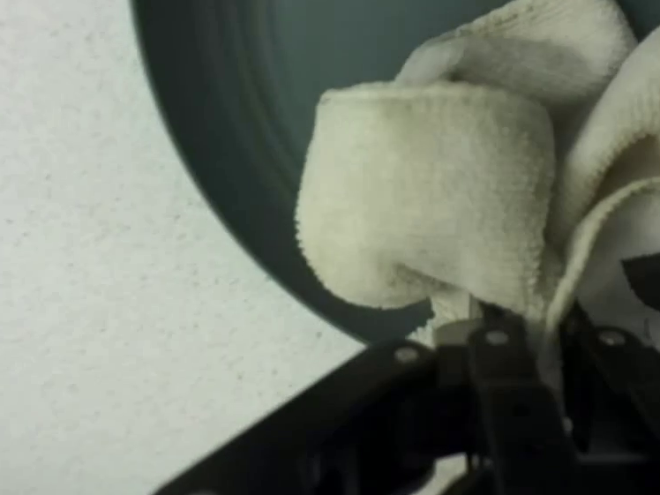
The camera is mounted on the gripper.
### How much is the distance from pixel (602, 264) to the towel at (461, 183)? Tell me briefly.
3.9 cm

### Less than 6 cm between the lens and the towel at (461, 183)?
Nope.

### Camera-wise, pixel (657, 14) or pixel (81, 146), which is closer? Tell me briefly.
Pixel (657, 14) is closer to the camera.

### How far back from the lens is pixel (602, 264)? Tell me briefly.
Somewhere near 14.7 cm.

